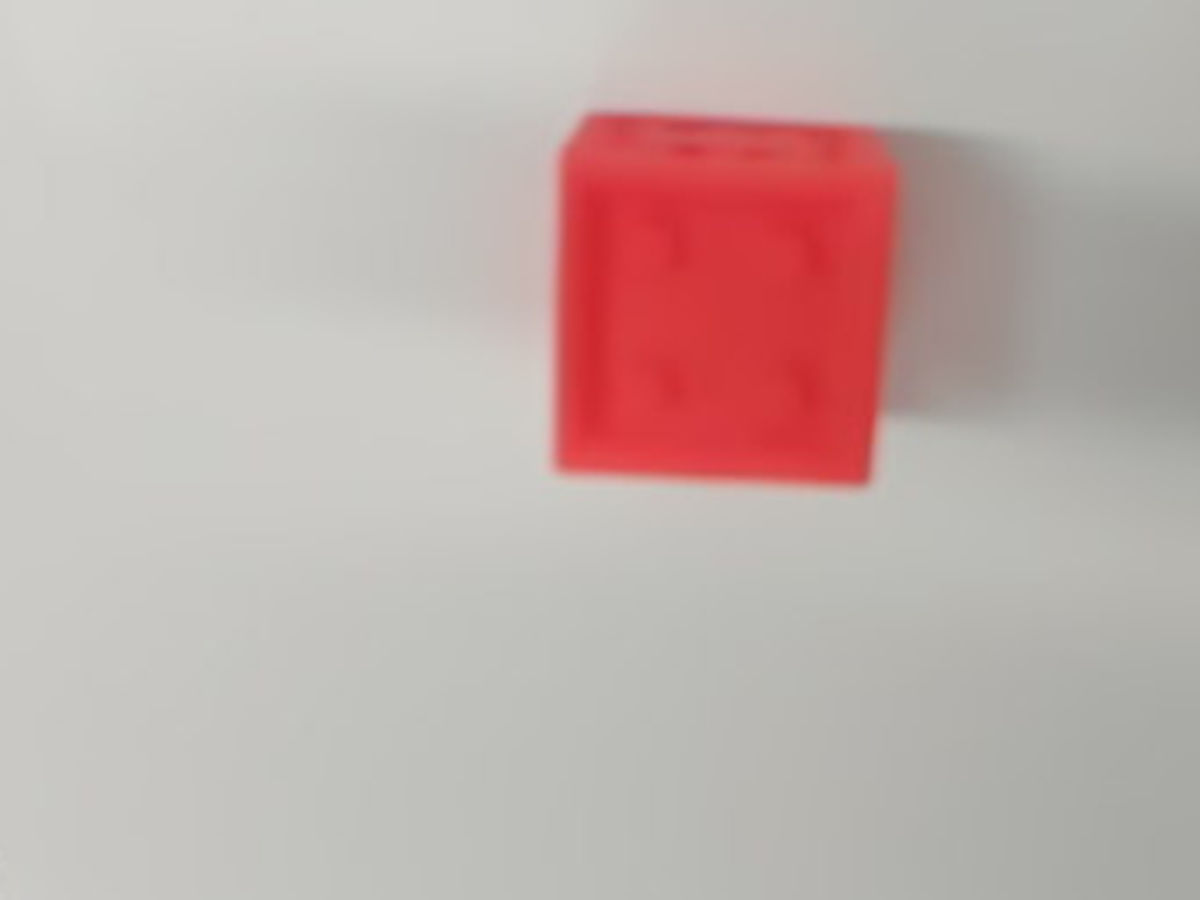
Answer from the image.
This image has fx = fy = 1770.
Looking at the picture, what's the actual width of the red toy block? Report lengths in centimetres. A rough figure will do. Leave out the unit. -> 5
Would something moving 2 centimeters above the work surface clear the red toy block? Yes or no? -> no
